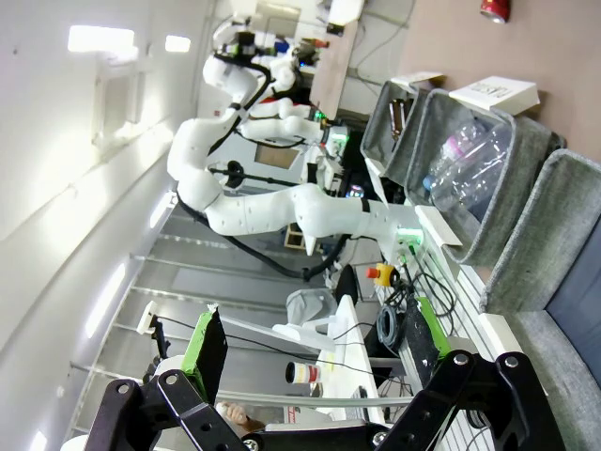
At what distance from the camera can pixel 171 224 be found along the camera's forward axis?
15.304 ft

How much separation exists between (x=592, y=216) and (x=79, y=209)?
2.91 metres

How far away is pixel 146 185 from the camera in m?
3.94

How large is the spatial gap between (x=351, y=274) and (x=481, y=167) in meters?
2.00

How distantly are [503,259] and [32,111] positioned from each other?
2.34m

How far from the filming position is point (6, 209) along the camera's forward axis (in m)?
1.46

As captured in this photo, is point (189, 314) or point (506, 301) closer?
point (506, 301)

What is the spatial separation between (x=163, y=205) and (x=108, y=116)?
2.21 meters

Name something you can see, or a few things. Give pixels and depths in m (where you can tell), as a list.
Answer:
- CAN basket [549, 216]: 0.326 m
- red can [495, 10]

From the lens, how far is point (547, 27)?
36.7 cm

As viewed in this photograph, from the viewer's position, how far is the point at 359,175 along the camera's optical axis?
217.4 centimetres

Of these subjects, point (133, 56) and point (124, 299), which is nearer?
point (133, 56)

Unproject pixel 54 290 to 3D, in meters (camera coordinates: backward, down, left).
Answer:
(-2.135, 0.454, 1.882)

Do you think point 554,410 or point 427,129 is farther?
point 427,129

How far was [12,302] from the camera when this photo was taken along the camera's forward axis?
1.56m

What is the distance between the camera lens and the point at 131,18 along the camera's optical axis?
244.8 centimetres

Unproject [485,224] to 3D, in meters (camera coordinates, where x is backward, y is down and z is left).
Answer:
(-0.401, -0.010, -0.242)

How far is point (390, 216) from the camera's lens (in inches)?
39.03
